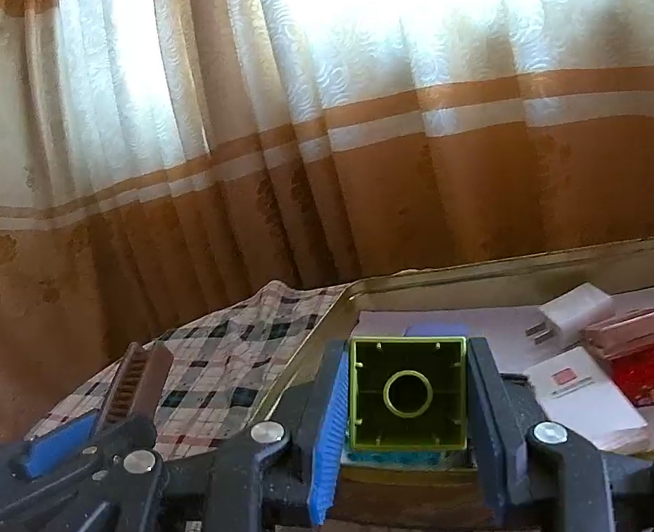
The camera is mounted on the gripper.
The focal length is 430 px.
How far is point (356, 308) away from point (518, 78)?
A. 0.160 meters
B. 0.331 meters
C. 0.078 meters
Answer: B. 0.331 meters
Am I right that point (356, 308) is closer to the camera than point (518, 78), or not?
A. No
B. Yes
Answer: B. Yes
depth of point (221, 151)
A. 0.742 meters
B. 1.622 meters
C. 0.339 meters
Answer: A. 0.742 meters
